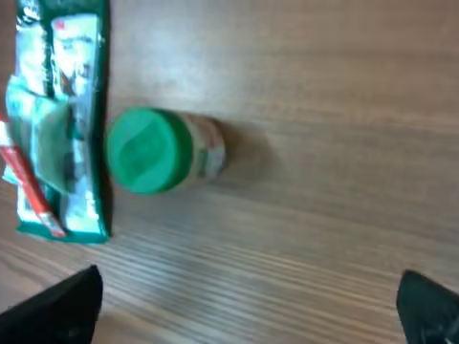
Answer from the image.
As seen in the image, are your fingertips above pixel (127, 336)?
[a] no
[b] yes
b
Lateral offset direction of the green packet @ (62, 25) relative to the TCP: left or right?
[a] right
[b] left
b
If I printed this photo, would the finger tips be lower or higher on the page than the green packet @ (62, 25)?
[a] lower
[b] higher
a
